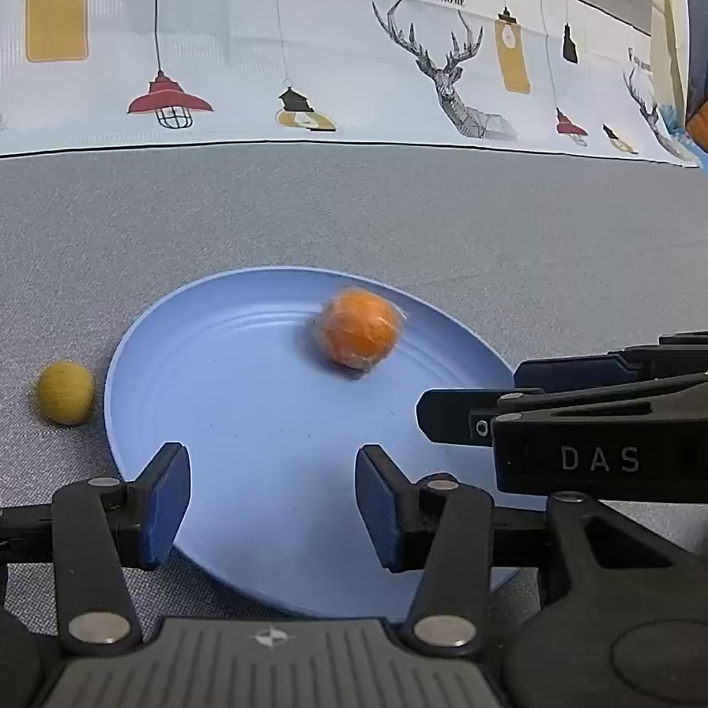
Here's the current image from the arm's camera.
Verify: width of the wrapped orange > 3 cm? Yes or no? Yes.
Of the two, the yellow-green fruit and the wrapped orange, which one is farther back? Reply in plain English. The wrapped orange is further.
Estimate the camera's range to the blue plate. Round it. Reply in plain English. Roughly 29 cm from the viewpoint.
